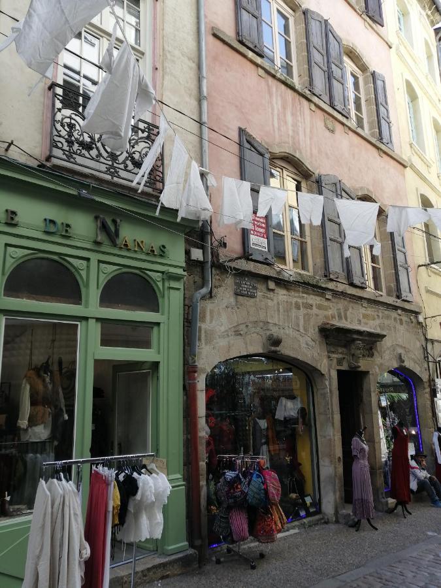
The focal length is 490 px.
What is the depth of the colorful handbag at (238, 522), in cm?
535.5
